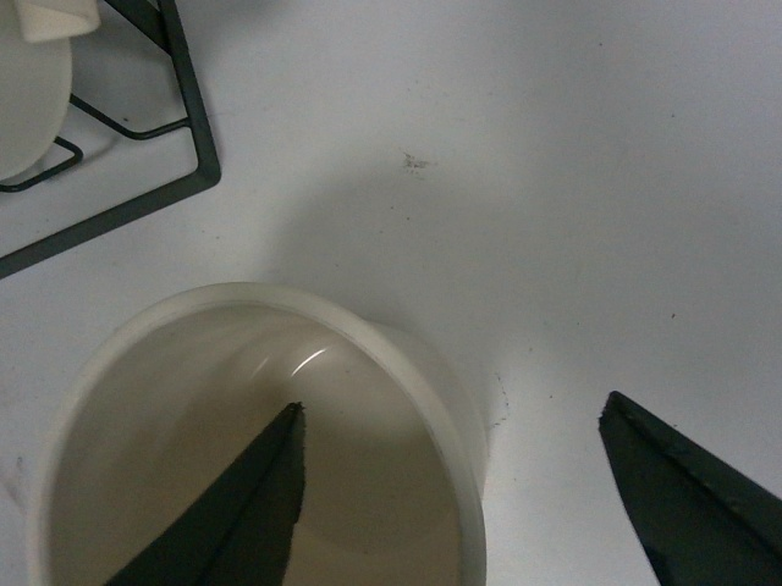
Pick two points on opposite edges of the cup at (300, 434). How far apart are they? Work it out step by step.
Real size ≈ 12.3 cm
Edge pixels: (51, 434), (485, 434)
Apparent size = 485 - 51 = 434 px
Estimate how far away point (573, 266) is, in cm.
16.5
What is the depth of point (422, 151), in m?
0.181
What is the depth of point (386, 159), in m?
0.184
